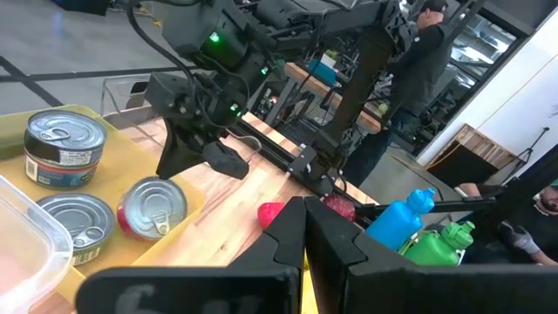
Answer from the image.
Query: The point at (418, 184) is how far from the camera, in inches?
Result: 160.0
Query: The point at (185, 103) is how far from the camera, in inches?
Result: 12.1
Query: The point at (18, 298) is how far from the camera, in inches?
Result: 6.2
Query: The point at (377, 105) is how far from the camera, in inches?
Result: 81.1
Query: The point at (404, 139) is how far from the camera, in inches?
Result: 77.4
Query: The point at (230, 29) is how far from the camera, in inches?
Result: 11.4
